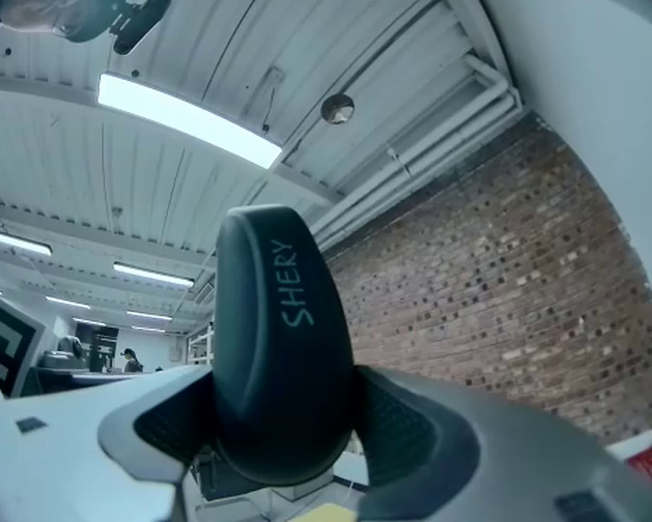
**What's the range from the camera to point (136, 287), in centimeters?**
Looks like 311.4 cm.

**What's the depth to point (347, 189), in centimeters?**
Estimated at 218.8 cm.

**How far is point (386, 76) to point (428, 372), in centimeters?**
Looks like 210.2 cm.

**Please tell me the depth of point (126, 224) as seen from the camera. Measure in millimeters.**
It's about 1861 mm away.

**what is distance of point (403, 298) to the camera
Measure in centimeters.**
Somewhere near 170.7 cm.

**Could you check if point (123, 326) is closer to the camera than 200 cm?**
No.

